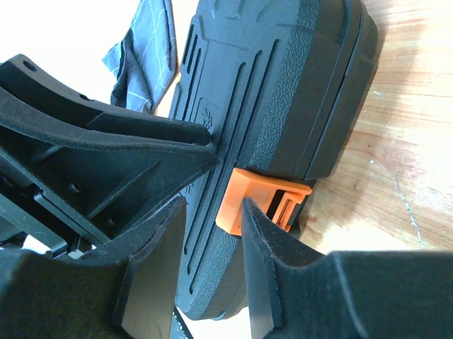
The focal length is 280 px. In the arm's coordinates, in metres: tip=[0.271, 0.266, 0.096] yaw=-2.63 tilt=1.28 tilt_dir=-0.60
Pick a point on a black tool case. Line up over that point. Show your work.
Black tool case: pixel (277, 72)
Where the gripper would land: (230, 204)
Offset right in the picture ≈ 0.039 m
Offset up in the picture ≈ 0.063 m
Picture right, in the arm's axes = (cos(yaw), sin(yaw)) = (cos(-2.63), sin(-2.63)) = (-0.872, -0.490)
Picture up, in the arm's axes = (-sin(yaw), cos(yaw)) = (0.490, -0.872)
Move = offset right * picture right + offset up * picture up = 0.039 * (-0.872, -0.490) + 0.063 * (0.490, -0.872) = (-0.003, -0.074) m
New position = tip + move = (0.271, 0.266) + (-0.003, -0.074) = (0.268, 0.192) m
Length of the move = sqrt((-0.003)^2 + (-0.074)^2) = 0.074 m
Lined up to begin with (within 0.02 m)? 0.074 >= 0.02, so no
